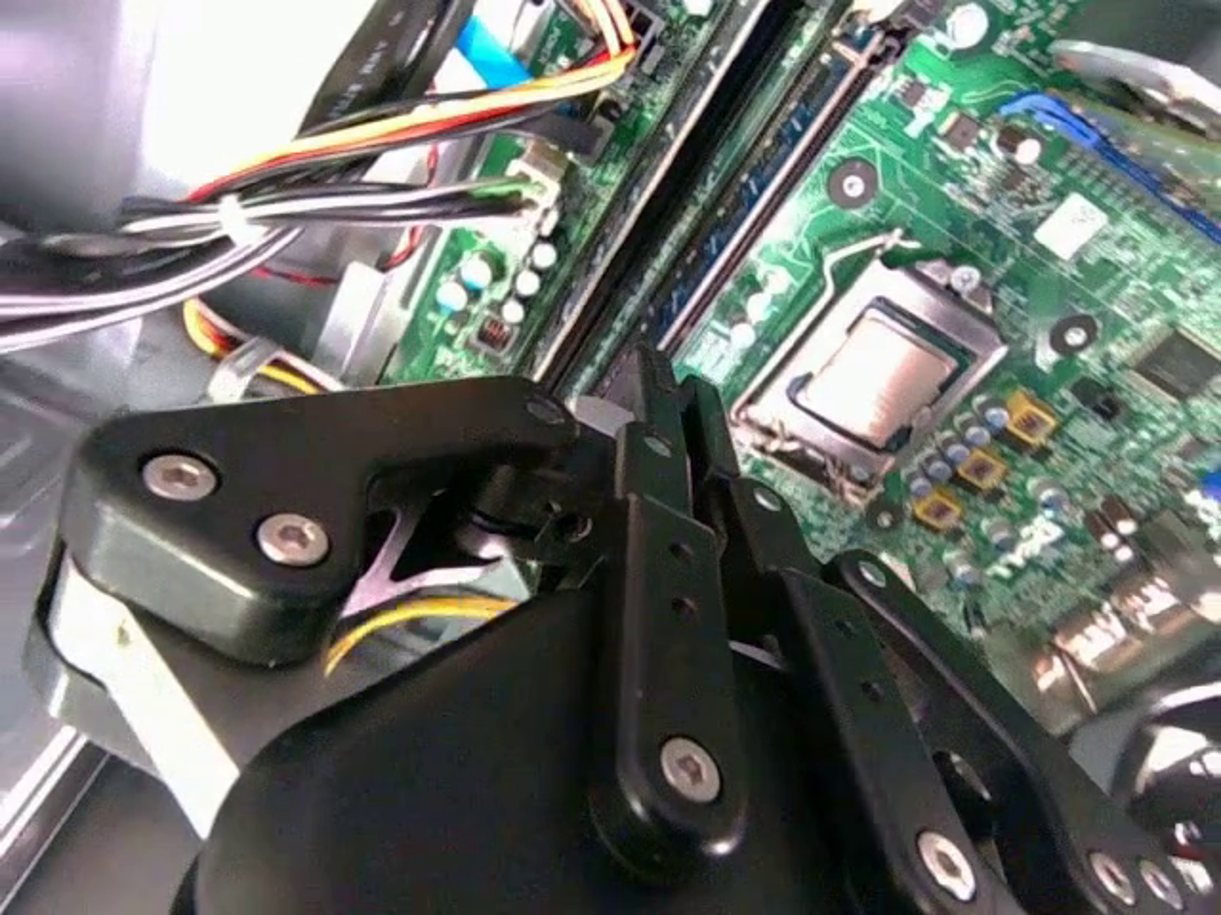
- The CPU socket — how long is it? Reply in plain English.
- It measures roughly 7.0 cm.
